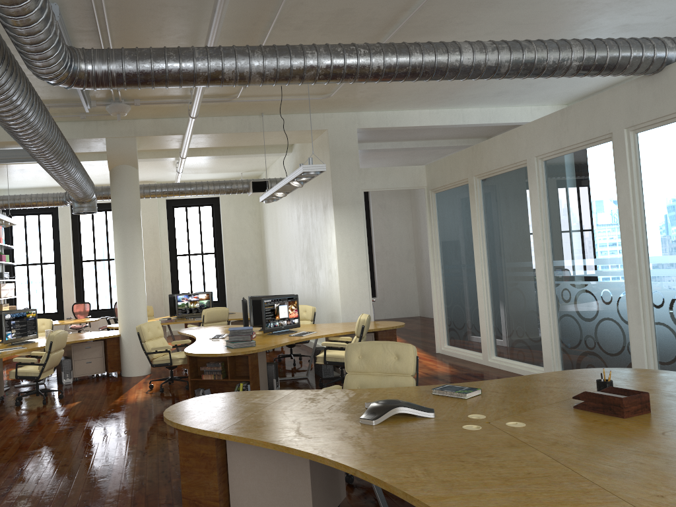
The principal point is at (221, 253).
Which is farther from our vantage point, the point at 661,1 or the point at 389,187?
the point at 389,187

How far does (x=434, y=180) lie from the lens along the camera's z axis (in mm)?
10351

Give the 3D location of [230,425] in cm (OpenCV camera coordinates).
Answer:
(6, 108, 367)

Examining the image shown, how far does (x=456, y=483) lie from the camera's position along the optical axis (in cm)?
249

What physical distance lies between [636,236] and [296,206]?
746cm

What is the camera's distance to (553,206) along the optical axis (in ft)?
24.5

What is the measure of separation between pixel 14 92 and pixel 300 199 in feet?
27.2

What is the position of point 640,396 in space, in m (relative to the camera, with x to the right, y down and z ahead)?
(2.37, 0.81, 3.32)

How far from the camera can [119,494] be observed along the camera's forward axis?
4632mm

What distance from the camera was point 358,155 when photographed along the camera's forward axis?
10.5 metres

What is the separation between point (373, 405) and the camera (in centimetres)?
364

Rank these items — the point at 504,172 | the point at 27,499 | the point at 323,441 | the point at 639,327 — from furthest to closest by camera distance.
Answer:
the point at 504,172 → the point at 639,327 → the point at 27,499 → the point at 323,441

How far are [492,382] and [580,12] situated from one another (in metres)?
4.94

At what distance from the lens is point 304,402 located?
4170 millimetres

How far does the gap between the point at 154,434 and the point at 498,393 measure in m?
3.65

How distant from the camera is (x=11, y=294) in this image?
15179 mm

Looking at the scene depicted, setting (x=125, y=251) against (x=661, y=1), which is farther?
(x=125, y=251)

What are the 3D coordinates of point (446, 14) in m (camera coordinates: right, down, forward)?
(2.54, -2.69, 6.59)

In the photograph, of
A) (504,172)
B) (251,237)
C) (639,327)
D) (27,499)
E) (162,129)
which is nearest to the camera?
(27,499)

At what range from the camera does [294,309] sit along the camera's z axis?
8951 mm

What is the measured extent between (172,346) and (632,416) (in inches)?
265

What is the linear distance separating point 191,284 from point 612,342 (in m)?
11.9

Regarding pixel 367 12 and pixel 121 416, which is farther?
pixel 121 416
